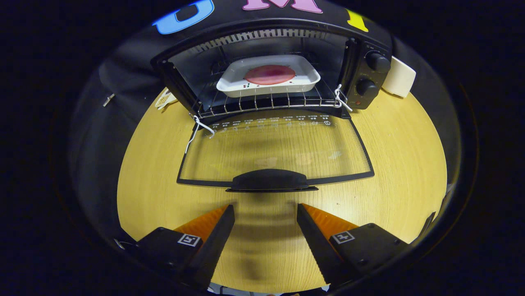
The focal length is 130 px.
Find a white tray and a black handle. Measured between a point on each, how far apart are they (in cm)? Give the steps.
White tray: at (233, 84), depth ≈ 18.5 cm
Black handle: at (270, 179), depth ≈ 15.8 cm
Gap in the image plane ≈ 17.3 cm
Depth gap = 18.5 - 15.8 = 2.7 cm
Distance = sqrt(gap in the image plane^2 + depth gap^2) = sqrt(17.3^2 + 2.7^2) = 17.5 cm
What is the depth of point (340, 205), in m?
0.165
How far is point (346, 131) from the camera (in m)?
0.211
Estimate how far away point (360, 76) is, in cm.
12.7
